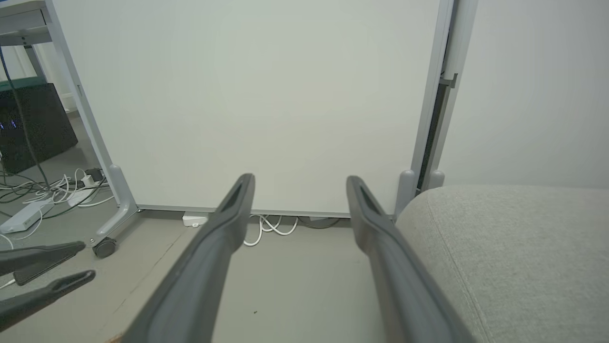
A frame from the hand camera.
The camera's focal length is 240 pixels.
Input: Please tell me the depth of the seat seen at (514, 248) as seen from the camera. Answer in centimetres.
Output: 25.7
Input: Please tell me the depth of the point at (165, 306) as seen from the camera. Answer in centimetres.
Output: 5.4
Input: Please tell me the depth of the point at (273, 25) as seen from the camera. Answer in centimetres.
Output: 54.3
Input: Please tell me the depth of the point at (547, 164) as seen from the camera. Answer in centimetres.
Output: 60.8
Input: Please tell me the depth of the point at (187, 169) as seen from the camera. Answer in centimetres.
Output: 76.5
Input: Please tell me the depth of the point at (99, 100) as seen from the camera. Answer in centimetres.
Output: 68.5
